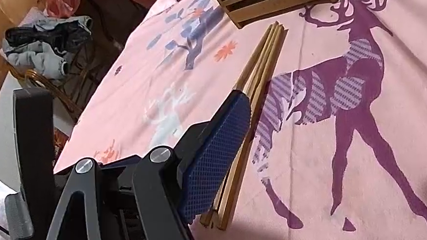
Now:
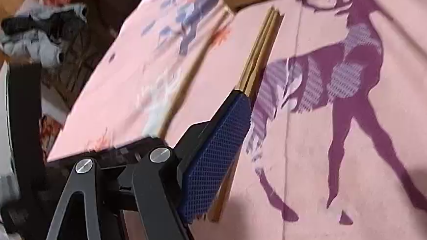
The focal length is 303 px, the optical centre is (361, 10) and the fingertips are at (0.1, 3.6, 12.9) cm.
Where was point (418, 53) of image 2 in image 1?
[417, 66]
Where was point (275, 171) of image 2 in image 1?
[280, 181]
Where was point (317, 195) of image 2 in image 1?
[321, 203]
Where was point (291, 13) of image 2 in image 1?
[295, 27]
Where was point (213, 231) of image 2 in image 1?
[220, 239]
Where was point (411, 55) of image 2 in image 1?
[410, 68]
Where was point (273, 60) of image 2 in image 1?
[277, 74]
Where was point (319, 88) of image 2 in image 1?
[323, 101]
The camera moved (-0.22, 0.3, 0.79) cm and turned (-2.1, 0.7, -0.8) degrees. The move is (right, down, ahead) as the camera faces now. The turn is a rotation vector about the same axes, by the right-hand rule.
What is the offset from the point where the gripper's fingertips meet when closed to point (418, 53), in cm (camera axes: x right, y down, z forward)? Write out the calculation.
Match in image 1: (417, 66)
Lens distortion: small
Corrected for the turn = (417, 66) rotated by (2.1, -0.7, 0.8) degrees = (412, 55)
Parallax in x = 412 - 418 = -6 px, too small to triangulate
Estimated depth ≈ 19.5 cm
Right of the camera = (x - centre x) * depth / focal length = (418 - 361) * 19.5 / 303 = 3.7 cm
Down from the camera = (y - centre y) * depth / focal length = (53 - 10) * 19.5 / 303 = 2.8 cm
From the fingertips = (right, down, depth) - fingertips = (3.7, 2.8, 19.5) - (0.1, 3.6, 12.9) = (3.6, -0.8, 6.6) cm
Is that point where the fingertips would close? no
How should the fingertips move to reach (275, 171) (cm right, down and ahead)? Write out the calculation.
Match in image 1: (280, 181)
Lens distortion: too large to triangulate
Estimated depth ≈ 16.8 cm
Right of the camera ≈ -5.5 cm
Down from the camera ≈ 10.3 cm
From the fingertips = (right, down, depth) - fingertips = (-5.5, 10.3, 16.8) - (0.1, 3.6, 12.9) = (-5.6, 6.7, 3.9) cm
Is that point where the fingertips would close? no
